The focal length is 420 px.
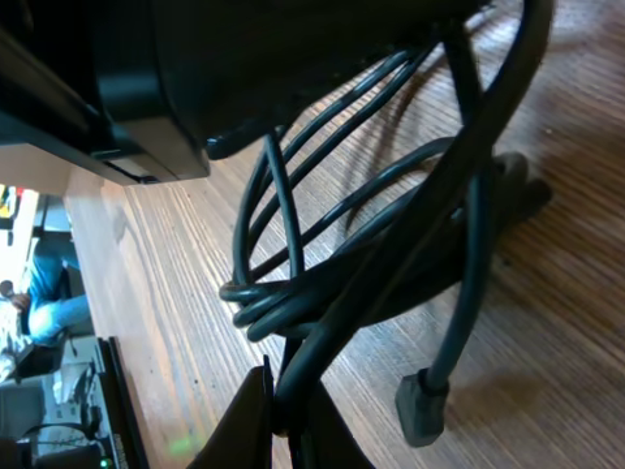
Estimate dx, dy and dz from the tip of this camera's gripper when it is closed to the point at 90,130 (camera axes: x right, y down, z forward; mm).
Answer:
(-32, -53, -24)

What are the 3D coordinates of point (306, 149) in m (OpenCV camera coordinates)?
(-0.004, -0.048, 0.239)

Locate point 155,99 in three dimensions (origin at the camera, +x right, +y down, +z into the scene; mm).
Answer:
(-21, -18, 56)

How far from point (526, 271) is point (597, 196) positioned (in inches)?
1.25

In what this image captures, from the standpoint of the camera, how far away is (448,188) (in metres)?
0.080

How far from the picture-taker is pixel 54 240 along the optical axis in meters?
1.953

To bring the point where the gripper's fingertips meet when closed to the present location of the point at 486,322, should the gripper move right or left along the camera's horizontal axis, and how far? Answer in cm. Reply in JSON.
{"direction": "right", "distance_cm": 7.0}

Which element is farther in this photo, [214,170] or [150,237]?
[150,237]

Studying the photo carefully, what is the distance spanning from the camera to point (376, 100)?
19.9 cm

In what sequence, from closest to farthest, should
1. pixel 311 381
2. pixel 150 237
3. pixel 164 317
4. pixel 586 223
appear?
pixel 311 381
pixel 586 223
pixel 164 317
pixel 150 237

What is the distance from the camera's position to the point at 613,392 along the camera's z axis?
12.9 cm

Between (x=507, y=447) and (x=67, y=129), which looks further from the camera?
(x=507, y=447)

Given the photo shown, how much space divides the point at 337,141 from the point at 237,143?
13.0 cm

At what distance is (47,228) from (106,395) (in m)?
1.851

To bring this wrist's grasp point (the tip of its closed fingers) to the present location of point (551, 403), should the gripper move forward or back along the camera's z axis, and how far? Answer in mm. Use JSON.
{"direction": "forward", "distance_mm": 47}

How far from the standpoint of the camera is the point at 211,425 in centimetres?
30.1

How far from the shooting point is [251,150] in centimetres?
28.2

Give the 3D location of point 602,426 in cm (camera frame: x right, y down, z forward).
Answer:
(8.6, 5.8, 13.1)

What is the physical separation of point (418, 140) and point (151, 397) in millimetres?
342

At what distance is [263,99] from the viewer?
70mm

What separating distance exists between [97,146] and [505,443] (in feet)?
0.521

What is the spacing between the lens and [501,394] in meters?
0.153

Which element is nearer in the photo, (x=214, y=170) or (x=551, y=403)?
(x=551, y=403)

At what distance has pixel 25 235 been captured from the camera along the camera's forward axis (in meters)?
1.885

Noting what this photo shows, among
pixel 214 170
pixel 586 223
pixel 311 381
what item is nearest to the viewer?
pixel 311 381

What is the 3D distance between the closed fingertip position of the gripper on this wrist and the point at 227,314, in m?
0.208

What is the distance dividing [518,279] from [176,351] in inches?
11.27
